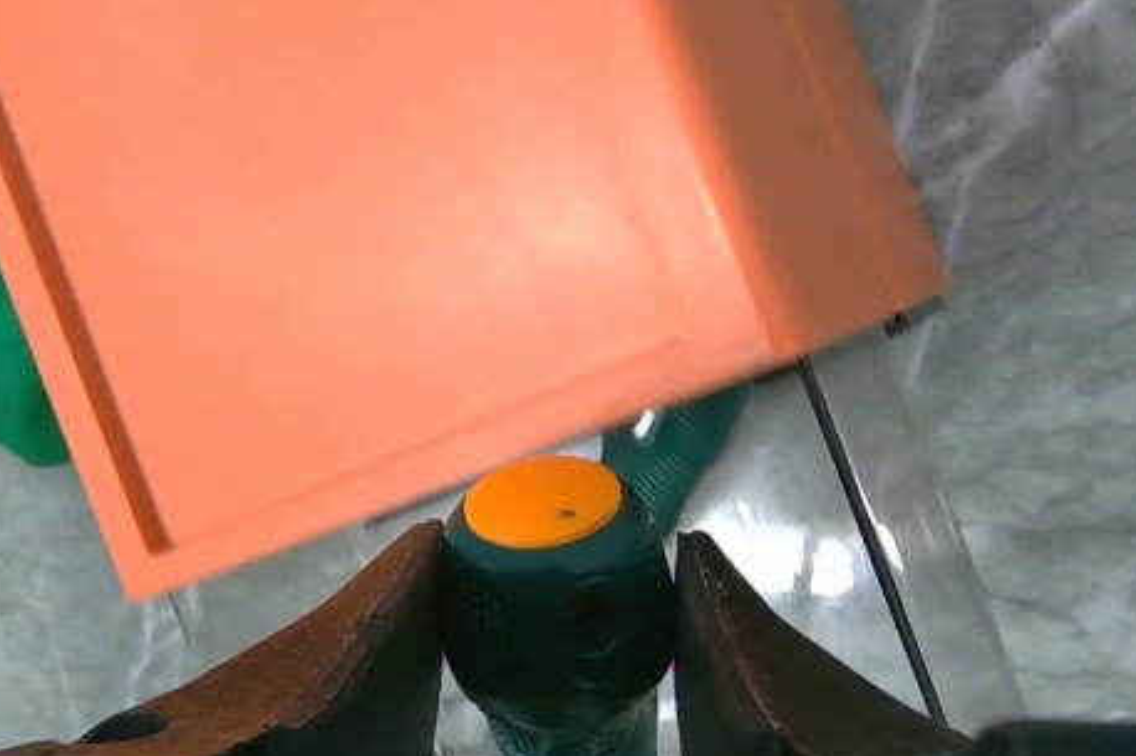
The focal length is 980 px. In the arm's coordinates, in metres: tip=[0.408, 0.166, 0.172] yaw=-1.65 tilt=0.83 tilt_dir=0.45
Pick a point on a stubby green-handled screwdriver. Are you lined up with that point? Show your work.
Stubby green-handled screwdriver: pixel (556, 568)
Spot straight below the gripper: (838, 405)
Error right in the picture ≈ 0.013 m (as if seen from straight overhead; perspective puts the point's pixel left of the landing spot)
Error up in the picture ≈ 0.006 m (as if seen from straight overhead; perspective puts the point's pixel below the landing spot)
Picture right, in the arm's axes = (cos(yaw), sin(yaw)) = (cos(-1.65), sin(-1.65)) = (-0.079, -0.997)
Picture up, in the arm's axes = (-sin(yaw), cos(yaw)) = (0.997, -0.079)
Move = error right * picture right + error up * picture up = 0.013 * (-0.079, -0.997) + 0.006 * (0.997, -0.079) = (0.005, -0.013) m
Target = tip + move = (0.408, 0.166) + (0.005, -0.013) = (0.413, 0.153) m
Distance to move = sqrt(0.005^2 + (-0.013)^2) = 0.014 m
Lined up (within 0.02 m)? 0.014 < 0.02, so yes
